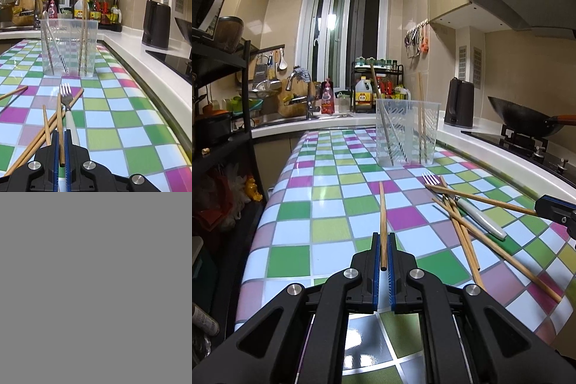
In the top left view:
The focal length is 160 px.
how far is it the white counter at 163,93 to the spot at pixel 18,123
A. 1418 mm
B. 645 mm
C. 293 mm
C.

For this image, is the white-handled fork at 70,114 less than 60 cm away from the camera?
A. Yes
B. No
A.

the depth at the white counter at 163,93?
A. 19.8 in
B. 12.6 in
B.

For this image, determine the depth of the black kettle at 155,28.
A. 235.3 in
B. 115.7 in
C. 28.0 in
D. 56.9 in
C.

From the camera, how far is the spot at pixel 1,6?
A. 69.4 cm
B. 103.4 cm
B.

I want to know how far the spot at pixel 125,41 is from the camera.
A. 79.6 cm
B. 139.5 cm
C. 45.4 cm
A.

